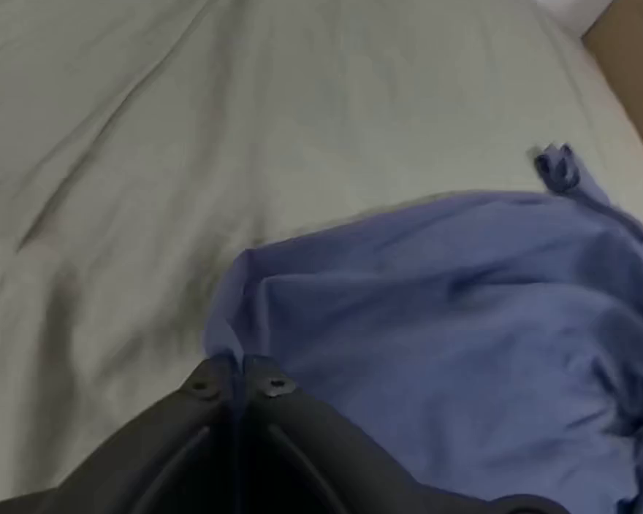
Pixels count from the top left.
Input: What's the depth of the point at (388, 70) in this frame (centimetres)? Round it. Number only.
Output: 29
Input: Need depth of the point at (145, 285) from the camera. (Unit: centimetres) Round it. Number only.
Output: 15
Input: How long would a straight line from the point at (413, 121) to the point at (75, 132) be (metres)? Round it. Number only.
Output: 0.22
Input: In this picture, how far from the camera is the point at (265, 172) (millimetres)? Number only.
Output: 195
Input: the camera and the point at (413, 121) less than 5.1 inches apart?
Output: no
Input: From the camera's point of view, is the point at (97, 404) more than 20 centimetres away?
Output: no
